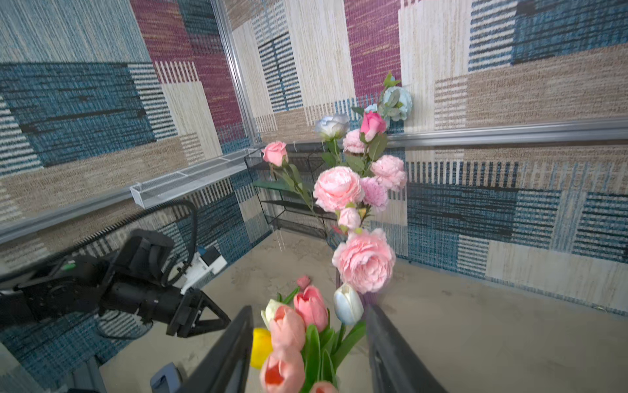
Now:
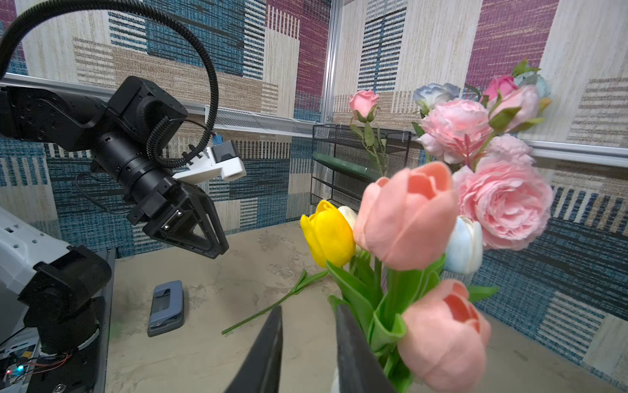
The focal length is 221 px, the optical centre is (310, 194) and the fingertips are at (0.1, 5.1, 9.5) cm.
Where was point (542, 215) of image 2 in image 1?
[387, 268]
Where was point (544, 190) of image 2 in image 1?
[386, 251]
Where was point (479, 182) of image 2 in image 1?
[349, 258]
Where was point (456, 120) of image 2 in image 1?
[333, 193]
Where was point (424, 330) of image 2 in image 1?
out of view
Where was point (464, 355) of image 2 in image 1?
out of view
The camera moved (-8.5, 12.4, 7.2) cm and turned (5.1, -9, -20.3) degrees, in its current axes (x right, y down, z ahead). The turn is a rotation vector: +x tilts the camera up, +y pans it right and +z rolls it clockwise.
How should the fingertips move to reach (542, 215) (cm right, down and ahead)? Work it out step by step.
In image 1: (387, 268)
Lens distortion: small
Corrected for the turn = (387, 268) rotated by (-5.1, 9, 20.3) degrees = (394, 327)
Shift in x = 394 - 542 = -148 px
Pixels from centre = 394 - 310 = 84 px
Depth = (focal length × move right - pixels from centre × move ahead) / shift = (221 × (-8.5) - 84 × 7.2) / (-148) = (-1878.5 - 604.8) / (-148) = -2483.3 / (-148) = 16.8 cm
Right of the camera = (x - centre x) × depth / focal length = (542 - 310) × 16.8 / 221 = 17.6 cm
Down from the camera = (y - centre y) × depth / focal length = (215 - 194) × 16.8 / 221 = 1.6 cm
Offset = (right, down, depth) - fingertips = (17.6, 1.6, 16.8) - (0.1, 5.1, 9.5) = (17.5, -3.5, 7.3) cm
Between the fingers? no
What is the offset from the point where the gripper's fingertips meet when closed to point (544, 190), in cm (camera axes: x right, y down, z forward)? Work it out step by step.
In image 1: (386, 251)
Lens distortion: small
Corrected for the turn = (386, 251) rotated by (-5.1, 9, 20.3) degrees = (399, 308)
Shift in x = 399 - 544 = -145 px
Pixels from centre = 399 - 310 = 89 px
Depth = (focal length × move right - pixels from centre × move ahead) / shift = (221 × (-8.5) - 89 × 7.2) / (-145) = (-1878.5 - 640.8) / (-145) = -2519.3 / (-145) = 17.4 cm
Right of the camera = (x - centre x) × depth / focal length = (544 - 310) × 17.4 / 221 = 18.4 cm
Down from the camera = (y - centre y) × depth / focal length = (190 - 194) × 17.4 / 221 = -0.3 cm
Offset = (right, down, depth) - fingertips = (18.4, -0.3, 17.4) - (0.1, 5.1, 9.5) = (18.3, -5.4, 7.9) cm
Between the fingers? no
